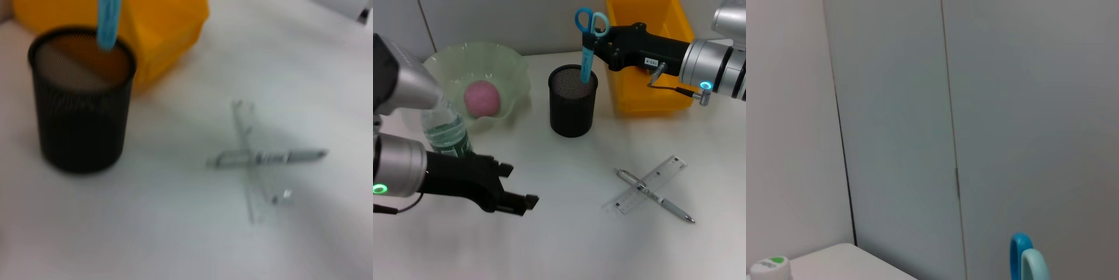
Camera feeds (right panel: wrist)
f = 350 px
Pixel (1012, 193) sits 44.0cm from the camera.
The camera is separated from pixel (801, 75) by 77.5cm.
distance from pixel (992, 26) to pixel (1072, 193) is roughly 21.1cm
From the look of it, pixel (992, 26) is 42.2cm from the camera.
Pixel (1024, 63) and pixel (801, 75) are 54.9cm apart.
